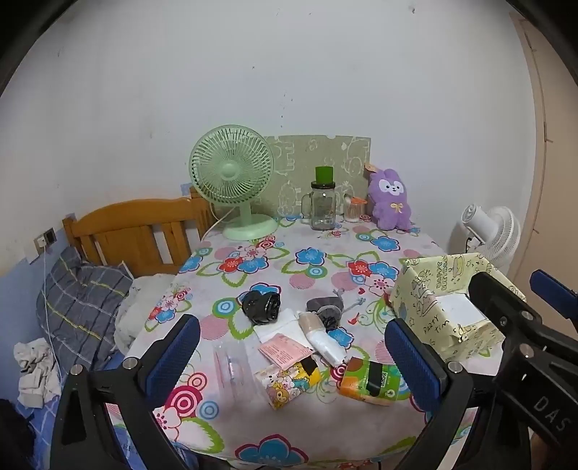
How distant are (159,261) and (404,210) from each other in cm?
98.1

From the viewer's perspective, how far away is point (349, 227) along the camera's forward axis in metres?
0.680

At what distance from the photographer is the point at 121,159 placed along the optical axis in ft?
2.128

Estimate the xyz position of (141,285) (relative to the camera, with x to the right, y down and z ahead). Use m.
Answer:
(-0.504, 0.107, 0.620)

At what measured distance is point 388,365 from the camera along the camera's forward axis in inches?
9.57

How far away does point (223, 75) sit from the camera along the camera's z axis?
53.9cm

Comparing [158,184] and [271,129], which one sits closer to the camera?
[271,129]

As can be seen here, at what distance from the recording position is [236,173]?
0.499m

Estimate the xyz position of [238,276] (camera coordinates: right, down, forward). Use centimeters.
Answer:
(-11.6, 5.0, 47.8)

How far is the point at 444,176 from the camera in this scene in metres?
0.702

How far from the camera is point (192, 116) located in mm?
605

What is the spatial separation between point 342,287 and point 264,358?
201 millimetres

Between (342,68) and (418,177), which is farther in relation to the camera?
(418,177)

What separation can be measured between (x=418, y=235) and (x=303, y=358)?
573 mm

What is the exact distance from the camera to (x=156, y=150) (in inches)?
25.65

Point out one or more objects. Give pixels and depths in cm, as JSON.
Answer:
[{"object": "flowered tablecloth", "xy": [318, 260], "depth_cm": 51.8}]

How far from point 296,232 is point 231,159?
0.939ft

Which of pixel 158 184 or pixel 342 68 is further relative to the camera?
pixel 158 184
